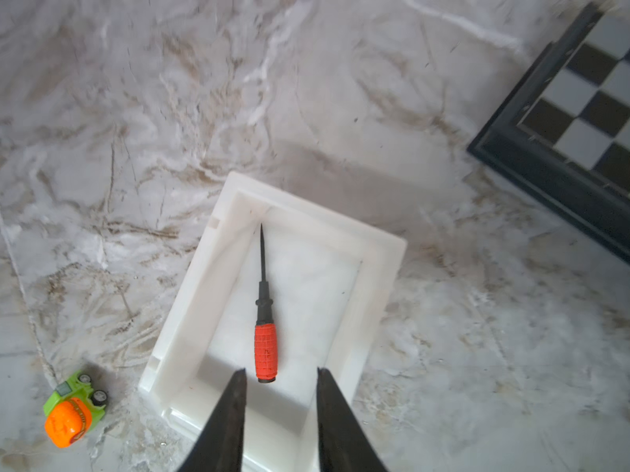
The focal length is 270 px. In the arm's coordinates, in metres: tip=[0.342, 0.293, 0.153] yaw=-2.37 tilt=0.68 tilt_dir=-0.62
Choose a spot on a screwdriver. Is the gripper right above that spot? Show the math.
Screwdriver: at (265, 333)
Going straight down, the gripper lands at: (307, 332)
Error right in the image ≈ -0.033 m
Error up in the image ≈ 0.000 m
Image right, in the arm's axes = (cos(yaw), sin(yaw)) = (cos(-2.37), sin(-2.37)) = (-0.717, -0.697)
Image up, in the arm's axes = (-sin(yaw), cos(yaw)) = (0.697, -0.717)
Move = error right × image right + error up × image up = -0.033 × (-0.717, -0.697) + 0.000 × (0.697, -0.717) = (0.024, 0.023) m
New position = tip + move = (0.342, 0.293) + (0.024, 0.023) = (0.366, 0.316) m
Length of the move = √(0.024² + 0.023²) = 0.033 m
Lined up (within 0.02 m)? 0.033 ≥ 0.02, so no
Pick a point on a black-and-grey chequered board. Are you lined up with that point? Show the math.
Black-and-grey chequered board: at (596, 115)
Going straight down, the gripper lands at: (307, 332)
Error right in the image ≈ 0.217 m
Error up in the image ≈ 0.152 m
Image right, in the arm's axes = (cos(yaw), sin(yaw)) = (cos(-2.37), sin(-2.37)) = (-0.717, -0.697)
Image up, in the arm's axes = (-sin(yaw), cos(yaw)) = (0.697, -0.717)
Move = error right × image right + error up × image up = 0.217 × (-0.717, -0.697) + 0.152 × (0.697, -0.717) = (-0.050, -0.260) m
New position = tip + move = (0.342, 0.293) + (-0.050, -0.260) = (0.292, 0.033) m
Length of the move = √((-0.050)² + (-0.260)²) = 0.265 m
Lined up (within 0.02 m)? 0.265 ≥ 0.02, so no
